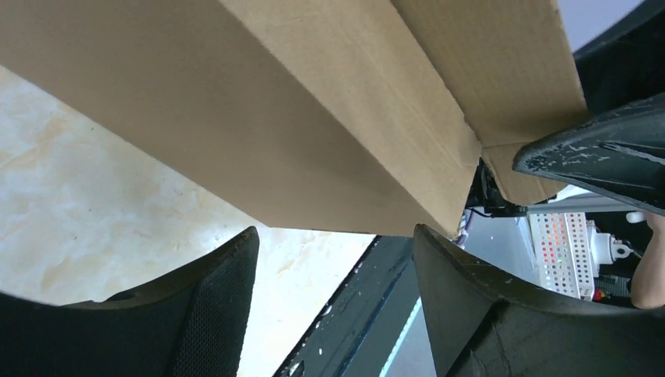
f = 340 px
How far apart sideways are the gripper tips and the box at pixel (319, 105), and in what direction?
Left: 0.7 centimetres
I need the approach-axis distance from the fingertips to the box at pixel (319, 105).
1.9 centimetres
